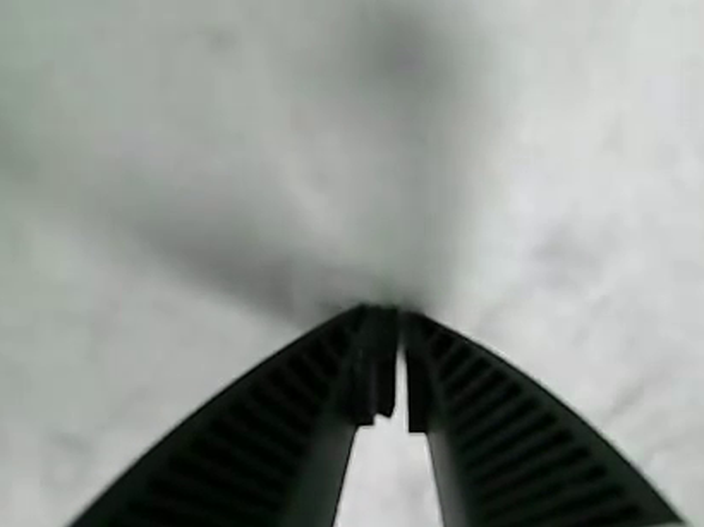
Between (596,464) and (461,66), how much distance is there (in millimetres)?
83

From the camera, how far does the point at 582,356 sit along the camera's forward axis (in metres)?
0.181

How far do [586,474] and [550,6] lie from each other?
0.289ft

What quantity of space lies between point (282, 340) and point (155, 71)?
0.067m

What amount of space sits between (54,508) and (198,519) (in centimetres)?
13.9

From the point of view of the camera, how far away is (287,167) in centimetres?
16.3

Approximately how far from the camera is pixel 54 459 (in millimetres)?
203

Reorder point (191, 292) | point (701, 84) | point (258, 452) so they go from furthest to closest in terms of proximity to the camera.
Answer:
point (191, 292) > point (701, 84) > point (258, 452)

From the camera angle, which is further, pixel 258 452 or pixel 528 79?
pixel 528 79

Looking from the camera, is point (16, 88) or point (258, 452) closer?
point (258, 452)

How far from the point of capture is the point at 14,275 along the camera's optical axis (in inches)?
7.03

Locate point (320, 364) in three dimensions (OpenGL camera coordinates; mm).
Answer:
(-5, -16, -125)

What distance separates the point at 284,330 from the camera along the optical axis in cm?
18.3

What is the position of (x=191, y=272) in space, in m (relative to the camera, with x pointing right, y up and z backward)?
(-0.035, -0.002, -0.177)

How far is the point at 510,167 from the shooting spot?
159 millimetres

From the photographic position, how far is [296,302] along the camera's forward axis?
0.588 feet

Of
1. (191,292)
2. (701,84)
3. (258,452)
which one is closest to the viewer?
(258,452)

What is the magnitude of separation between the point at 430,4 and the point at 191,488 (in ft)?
0.312

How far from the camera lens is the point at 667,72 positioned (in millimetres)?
145

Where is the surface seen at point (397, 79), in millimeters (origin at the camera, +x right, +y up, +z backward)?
(9, 36, -151)

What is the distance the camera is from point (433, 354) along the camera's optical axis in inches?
4.97

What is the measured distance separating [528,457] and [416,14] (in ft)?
0.282
